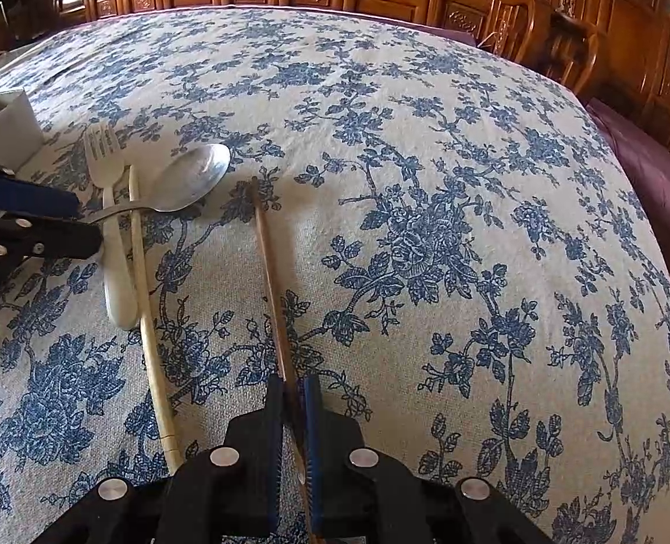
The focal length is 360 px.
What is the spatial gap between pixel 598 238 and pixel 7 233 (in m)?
0.332

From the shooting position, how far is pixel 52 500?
8.3 centimetres

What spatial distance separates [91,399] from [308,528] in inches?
3.81

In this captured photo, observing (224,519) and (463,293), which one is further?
(463,293)

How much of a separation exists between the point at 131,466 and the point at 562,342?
199mm

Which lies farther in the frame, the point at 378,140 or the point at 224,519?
the point at 378,140

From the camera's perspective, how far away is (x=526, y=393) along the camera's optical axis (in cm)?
13.5

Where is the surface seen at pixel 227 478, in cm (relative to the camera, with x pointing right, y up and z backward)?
(-2.3, -4.5, -6.6)

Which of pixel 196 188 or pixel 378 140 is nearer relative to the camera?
pixel 196 188

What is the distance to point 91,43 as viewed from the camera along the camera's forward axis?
404 millimetres

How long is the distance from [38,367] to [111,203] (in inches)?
3.93

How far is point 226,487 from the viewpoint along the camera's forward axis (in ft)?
0.214

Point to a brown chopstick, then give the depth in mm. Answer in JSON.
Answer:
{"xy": [268, 269], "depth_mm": 155}

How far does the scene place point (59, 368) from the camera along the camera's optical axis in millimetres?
116

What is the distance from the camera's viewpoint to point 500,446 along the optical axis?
0.120m

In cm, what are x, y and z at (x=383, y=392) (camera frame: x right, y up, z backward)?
(1.9, -4.5, -13.0)

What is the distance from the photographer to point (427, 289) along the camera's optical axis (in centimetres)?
16.1

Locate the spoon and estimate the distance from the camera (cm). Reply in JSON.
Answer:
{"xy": [194, 179], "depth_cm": 17.6}

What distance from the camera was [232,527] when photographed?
0.059 m
